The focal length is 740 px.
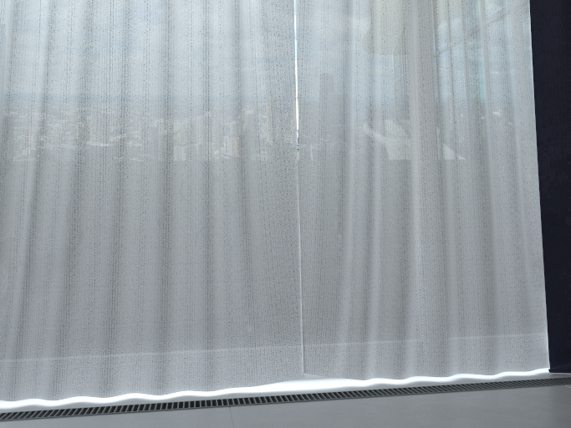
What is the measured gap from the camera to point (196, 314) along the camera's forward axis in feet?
8.31

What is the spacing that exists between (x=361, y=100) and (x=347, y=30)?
259 mm

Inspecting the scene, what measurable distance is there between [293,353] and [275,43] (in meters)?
1.07

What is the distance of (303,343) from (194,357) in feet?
1.18

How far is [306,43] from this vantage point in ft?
8.54

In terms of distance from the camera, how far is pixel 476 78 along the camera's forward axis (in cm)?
264

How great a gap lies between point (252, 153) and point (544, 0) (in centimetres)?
127

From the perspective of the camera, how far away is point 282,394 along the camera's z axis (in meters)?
2.45

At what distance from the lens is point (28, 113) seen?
99.0 inches

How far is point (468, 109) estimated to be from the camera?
2658 mm

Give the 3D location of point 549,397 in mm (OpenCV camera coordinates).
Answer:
(793, 548, 2249)

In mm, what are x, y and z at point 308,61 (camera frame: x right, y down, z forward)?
(79, -544, 2602)

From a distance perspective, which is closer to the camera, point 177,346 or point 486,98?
point 177,346

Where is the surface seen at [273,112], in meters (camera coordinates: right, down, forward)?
(-0.04, -0.36, 2.58)

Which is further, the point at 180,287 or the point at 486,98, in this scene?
the point at 486,98

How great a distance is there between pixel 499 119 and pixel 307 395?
1209 millimetres

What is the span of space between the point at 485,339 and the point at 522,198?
534mm

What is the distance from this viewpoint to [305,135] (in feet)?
8.49

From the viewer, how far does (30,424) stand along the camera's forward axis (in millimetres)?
2178

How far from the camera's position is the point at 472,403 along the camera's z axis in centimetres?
221

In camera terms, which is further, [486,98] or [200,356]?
[486,98]
